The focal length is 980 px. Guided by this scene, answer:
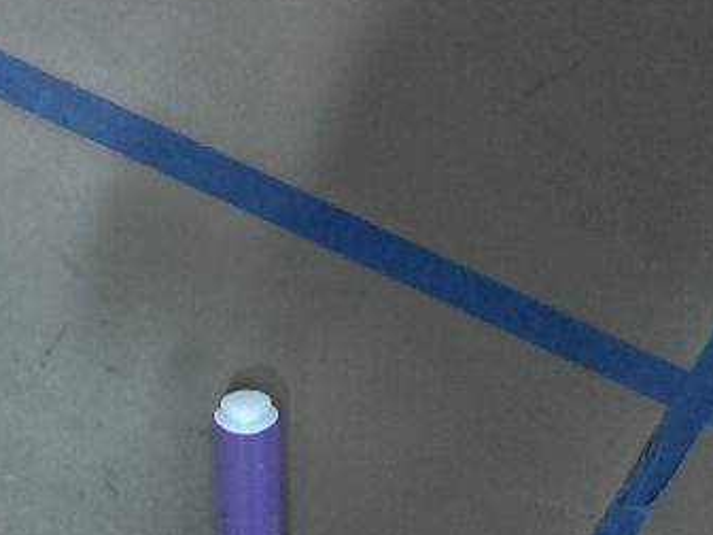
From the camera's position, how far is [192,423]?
239mm

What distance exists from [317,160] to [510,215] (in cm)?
4.7

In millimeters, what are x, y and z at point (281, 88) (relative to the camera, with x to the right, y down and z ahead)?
(-17, -40, 219)

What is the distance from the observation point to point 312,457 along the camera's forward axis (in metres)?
0.24

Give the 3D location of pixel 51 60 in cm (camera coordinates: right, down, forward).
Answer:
(-6.7, -4.6, 21.2)

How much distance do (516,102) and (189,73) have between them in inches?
2.89

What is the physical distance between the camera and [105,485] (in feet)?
0.79

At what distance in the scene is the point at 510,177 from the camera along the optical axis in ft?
0.75

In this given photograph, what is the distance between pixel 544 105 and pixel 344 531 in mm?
115

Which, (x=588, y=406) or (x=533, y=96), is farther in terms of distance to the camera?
(x=588, y=406)

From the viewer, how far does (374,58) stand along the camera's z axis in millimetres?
219

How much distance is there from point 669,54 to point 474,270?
64mm

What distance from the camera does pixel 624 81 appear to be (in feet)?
0.74

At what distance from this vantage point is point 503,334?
0.24 metres

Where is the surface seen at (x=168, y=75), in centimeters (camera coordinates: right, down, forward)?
(-4.2, -4.3, 21.6)

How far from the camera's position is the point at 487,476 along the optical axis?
0.25m

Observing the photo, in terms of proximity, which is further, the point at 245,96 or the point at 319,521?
the point at 319,521

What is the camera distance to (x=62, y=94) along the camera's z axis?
214mm

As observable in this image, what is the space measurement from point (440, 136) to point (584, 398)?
7.4 cm

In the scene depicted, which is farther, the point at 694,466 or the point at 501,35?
the point at 694,466

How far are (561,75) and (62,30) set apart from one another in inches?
4.37
